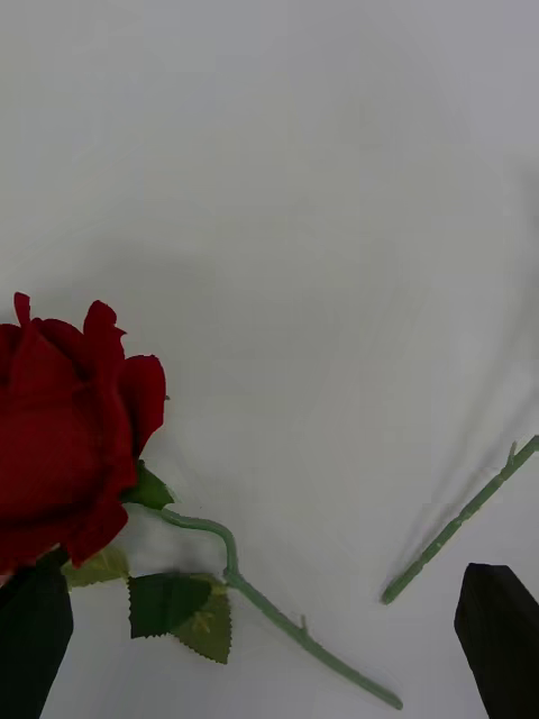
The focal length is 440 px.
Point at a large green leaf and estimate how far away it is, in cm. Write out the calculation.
Pixel: (154, 604)
Endpoints: (130, 606), (205, 601)
Size in the image = sqrt((205 - 130)**2 + (606 - 601)**2) = 75 px
True size ~ 3.5 cm
Distance from the camera = focal length * true size / size in the image = 440 * 3.5 / 75 = 20.5 cm
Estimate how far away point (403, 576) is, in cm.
25.8
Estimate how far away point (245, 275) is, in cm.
19.6
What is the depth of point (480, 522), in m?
0.273
